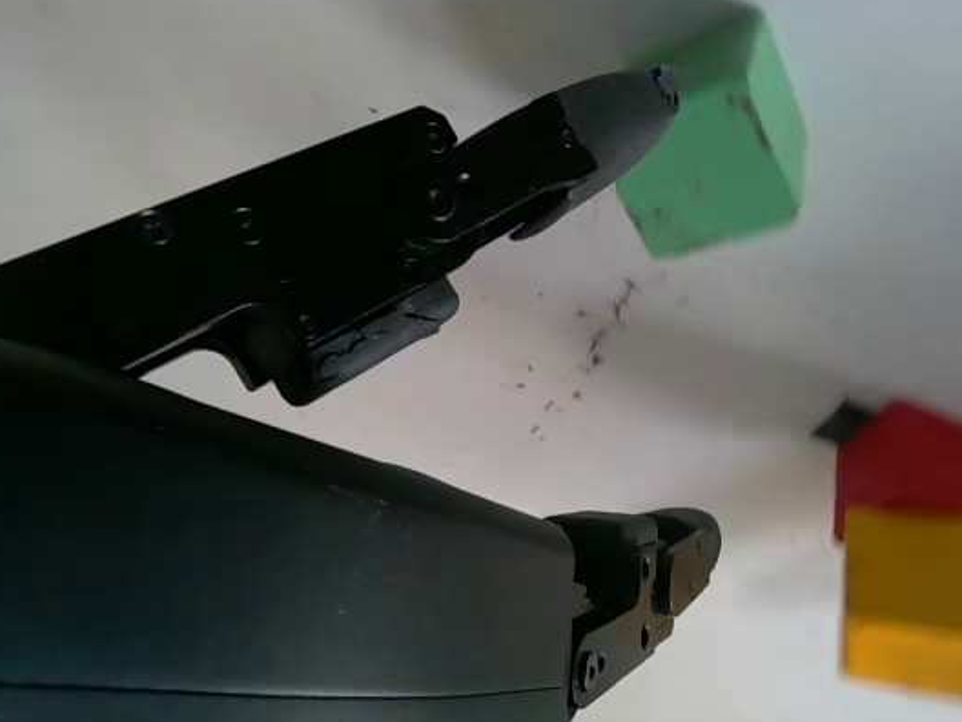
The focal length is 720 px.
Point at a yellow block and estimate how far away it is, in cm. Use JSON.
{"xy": [922, 626], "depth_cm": 23.3}
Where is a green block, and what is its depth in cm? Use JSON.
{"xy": [720, 179], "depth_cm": 19.8}
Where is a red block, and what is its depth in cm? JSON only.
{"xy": [913, 462], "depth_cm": 26.9}
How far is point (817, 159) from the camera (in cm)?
23.7
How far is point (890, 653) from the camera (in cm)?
24.6
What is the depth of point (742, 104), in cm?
18.3
